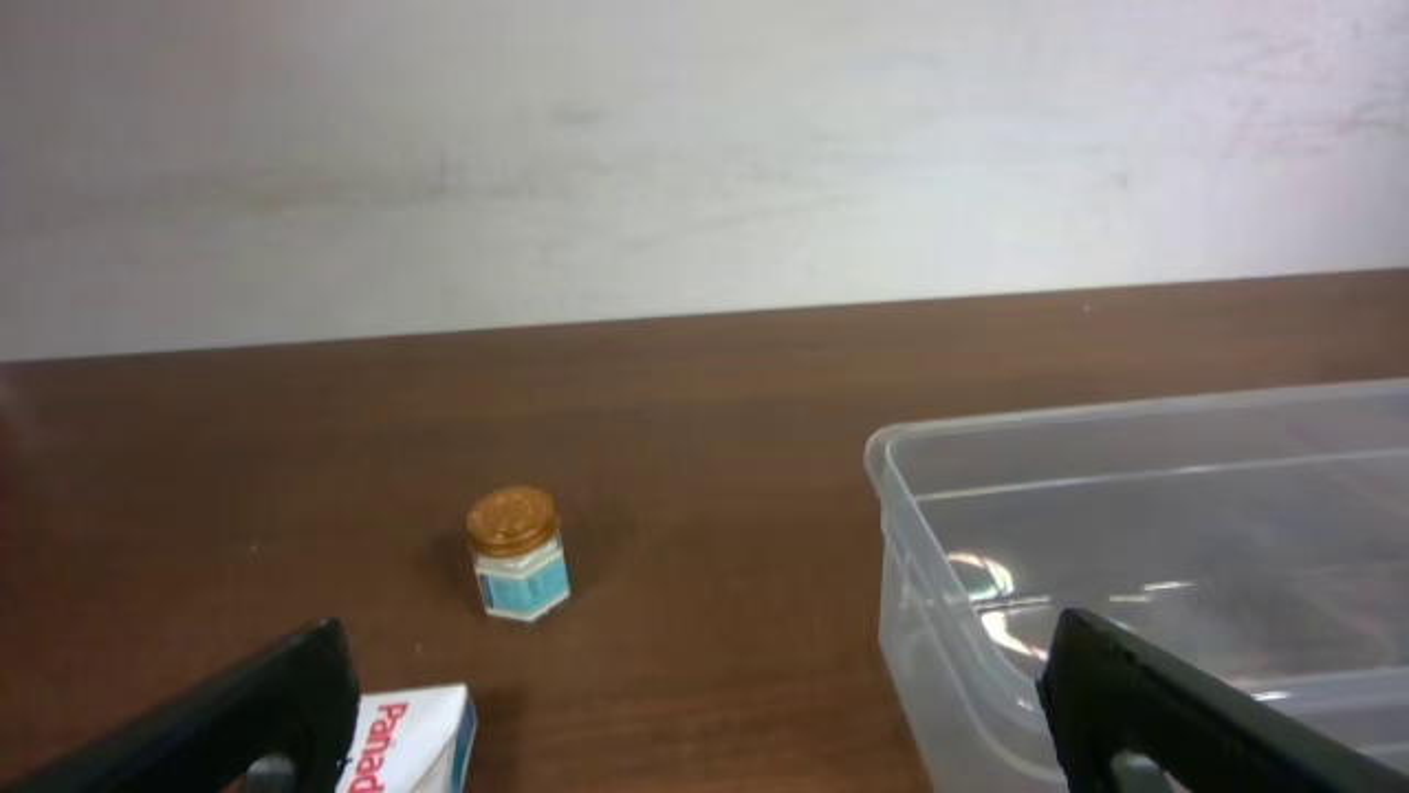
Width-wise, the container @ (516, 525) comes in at 1.5 inches.
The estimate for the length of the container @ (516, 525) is 2.4 inches.
